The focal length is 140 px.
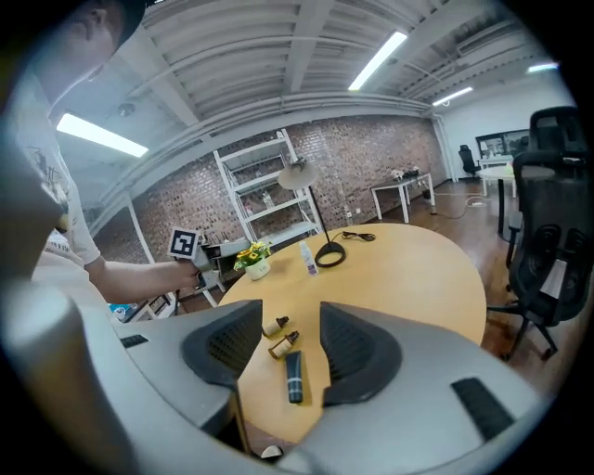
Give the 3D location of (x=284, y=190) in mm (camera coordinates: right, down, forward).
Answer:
(-180, -755, 2436)

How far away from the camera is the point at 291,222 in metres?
2.553

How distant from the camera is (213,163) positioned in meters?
2.138

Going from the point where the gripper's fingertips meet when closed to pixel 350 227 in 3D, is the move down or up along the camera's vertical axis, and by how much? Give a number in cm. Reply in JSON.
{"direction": "up", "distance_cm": 8.7}

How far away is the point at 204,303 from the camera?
2.048m

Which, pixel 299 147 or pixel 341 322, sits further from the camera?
pixel 299 147

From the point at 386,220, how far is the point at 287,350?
3.100 meters

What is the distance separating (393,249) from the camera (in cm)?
48.9

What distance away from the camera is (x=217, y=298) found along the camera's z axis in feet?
6.853

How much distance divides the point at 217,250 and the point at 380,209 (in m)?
3.379

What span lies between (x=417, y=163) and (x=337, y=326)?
4.793m

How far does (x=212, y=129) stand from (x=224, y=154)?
1.648 feet

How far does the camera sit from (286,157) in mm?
2330

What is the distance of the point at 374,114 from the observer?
2.454 metres

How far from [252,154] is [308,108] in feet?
5.445

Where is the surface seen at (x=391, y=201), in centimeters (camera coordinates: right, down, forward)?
(229.6, -73.8, 289.9)

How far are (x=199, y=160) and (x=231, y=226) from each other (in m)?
1.365

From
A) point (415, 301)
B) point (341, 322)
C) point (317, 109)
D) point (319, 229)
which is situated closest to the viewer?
point (341, 322)

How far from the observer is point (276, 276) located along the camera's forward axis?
649 millimetres

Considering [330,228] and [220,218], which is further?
[330,228]

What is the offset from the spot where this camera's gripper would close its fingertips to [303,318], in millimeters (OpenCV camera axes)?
(31, 190, 252)

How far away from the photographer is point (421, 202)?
2672 mm

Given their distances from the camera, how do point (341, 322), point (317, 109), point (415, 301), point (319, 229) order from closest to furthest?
1. point (341, 322)
2. point (415, 301)
3. point (319, 229)
4. point (317, 109)

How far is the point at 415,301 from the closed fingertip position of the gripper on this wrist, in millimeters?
353

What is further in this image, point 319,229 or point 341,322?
point 319,229

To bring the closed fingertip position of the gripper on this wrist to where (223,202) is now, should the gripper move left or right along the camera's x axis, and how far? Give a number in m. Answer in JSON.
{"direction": "left", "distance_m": 1.251}

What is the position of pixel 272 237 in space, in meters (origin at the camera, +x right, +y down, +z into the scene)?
(-0.349, 0.081, 2.179)
